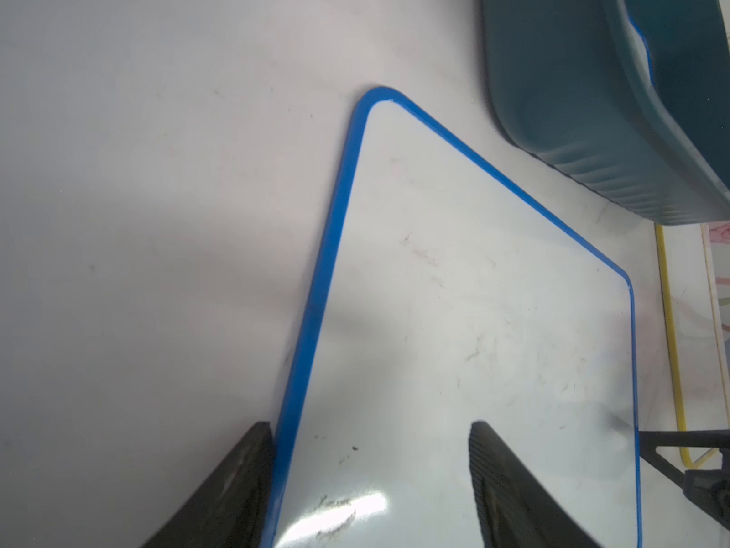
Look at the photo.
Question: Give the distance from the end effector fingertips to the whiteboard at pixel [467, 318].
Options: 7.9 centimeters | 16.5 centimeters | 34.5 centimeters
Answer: 7.9 centimeters

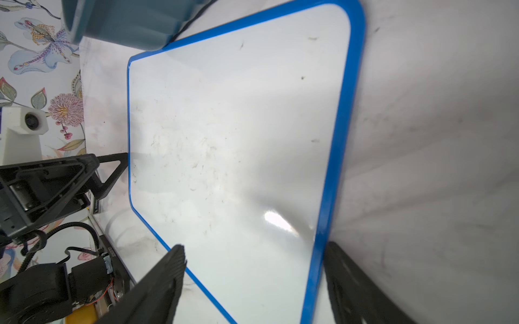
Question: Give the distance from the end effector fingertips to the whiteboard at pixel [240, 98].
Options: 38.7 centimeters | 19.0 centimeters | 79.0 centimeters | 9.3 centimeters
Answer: 9.3 centimeters

